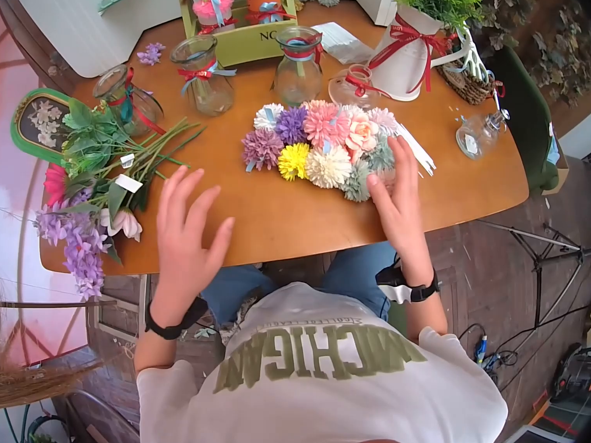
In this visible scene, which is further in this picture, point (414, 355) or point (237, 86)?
point (237, 86)

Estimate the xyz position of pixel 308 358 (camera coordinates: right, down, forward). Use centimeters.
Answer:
(1.5, 14.8, 22.7)

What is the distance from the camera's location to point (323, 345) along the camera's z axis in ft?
0.80

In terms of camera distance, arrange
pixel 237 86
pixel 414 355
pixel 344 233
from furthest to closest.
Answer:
pixel 237 86
pixel 344 233
pixel 414 355

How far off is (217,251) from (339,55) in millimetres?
470

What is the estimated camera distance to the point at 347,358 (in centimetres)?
22.1

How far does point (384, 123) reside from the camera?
0.34 m

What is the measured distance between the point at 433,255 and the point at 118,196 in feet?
4.36

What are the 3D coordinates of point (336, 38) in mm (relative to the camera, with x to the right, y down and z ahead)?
(102, -425, 430)

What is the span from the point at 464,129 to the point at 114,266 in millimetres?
715

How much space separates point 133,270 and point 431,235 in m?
1.28

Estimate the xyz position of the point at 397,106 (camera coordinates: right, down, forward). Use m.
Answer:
(0.210, -0.232, 0.413)

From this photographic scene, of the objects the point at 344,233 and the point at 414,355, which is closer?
the point at 414,355

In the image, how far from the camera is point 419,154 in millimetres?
379

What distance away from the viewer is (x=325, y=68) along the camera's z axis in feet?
1.39

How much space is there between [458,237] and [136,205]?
143.6 cm

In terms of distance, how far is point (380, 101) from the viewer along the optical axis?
41.7 centimetres

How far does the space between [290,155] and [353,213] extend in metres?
0.13

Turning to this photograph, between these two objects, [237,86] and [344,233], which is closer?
[344,233]

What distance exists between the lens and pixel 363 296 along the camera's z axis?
0.55m

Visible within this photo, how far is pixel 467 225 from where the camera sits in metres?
1.12

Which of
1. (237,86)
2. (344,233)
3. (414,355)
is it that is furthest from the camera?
(237,86)

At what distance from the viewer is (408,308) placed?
37.8cm
